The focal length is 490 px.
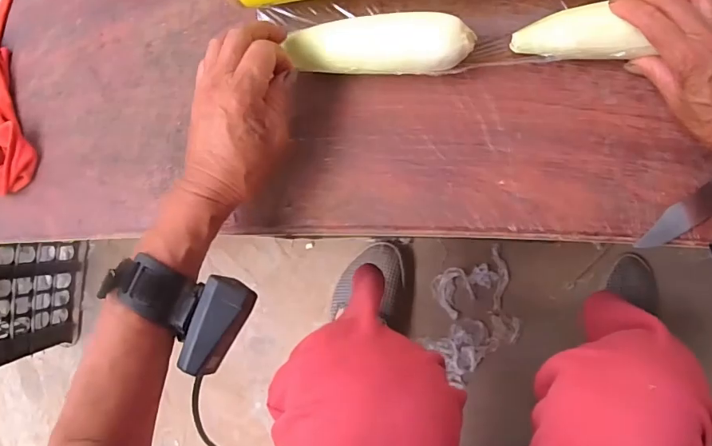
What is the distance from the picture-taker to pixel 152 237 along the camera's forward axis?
31.2 cm

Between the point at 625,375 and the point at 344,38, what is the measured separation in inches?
11.42

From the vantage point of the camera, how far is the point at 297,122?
404 mm

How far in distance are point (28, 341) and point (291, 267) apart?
460mm

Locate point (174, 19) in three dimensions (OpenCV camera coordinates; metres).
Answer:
(-0.182, -0.202, 0.432)

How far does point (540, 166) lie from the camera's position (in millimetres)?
349

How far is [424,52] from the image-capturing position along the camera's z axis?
0.33 m

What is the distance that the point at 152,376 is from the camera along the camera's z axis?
0.986 feet

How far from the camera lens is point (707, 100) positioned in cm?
25.4

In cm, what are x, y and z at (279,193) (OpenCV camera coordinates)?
(-6.1, -2.4, 39.4)

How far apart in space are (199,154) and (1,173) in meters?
0.30

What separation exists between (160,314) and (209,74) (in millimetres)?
167

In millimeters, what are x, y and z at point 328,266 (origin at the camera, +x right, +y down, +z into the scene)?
(-38, 60, 682)

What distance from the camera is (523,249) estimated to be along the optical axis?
0.62 meters

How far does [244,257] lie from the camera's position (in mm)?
713

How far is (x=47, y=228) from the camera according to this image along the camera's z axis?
1.487ft
